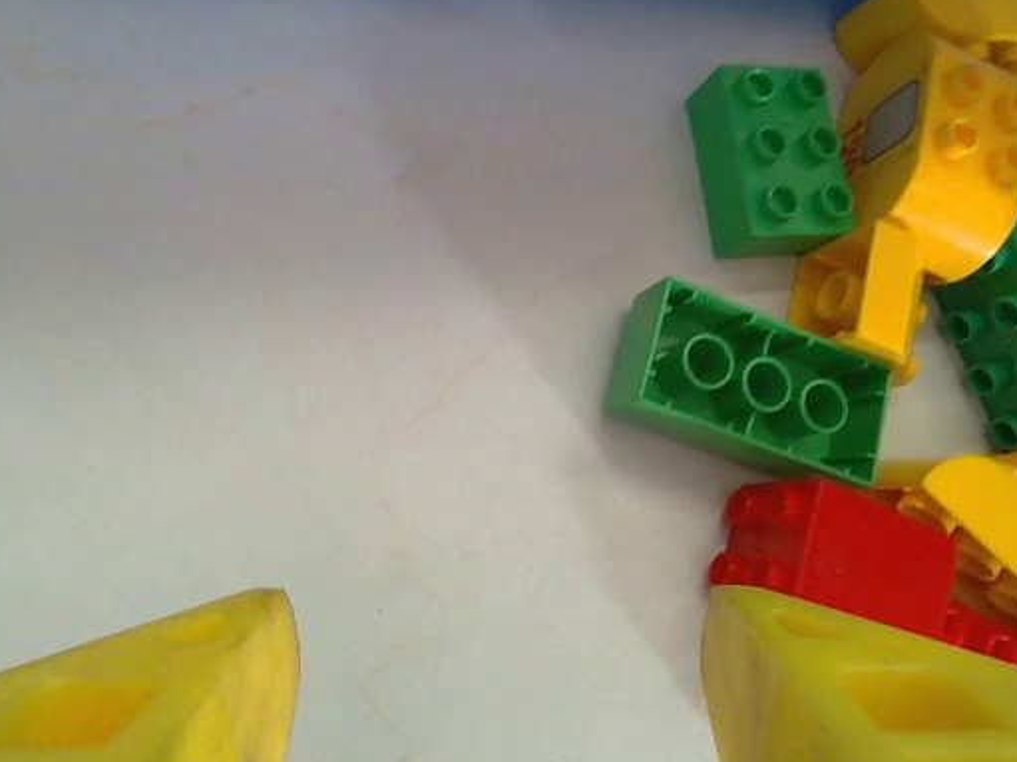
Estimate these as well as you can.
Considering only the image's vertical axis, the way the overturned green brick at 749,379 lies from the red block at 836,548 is up.
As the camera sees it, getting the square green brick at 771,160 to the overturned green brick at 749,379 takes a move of 0.3 inches left, 2.2 inches down and 0.2 inches back.
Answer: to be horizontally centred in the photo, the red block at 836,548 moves left.
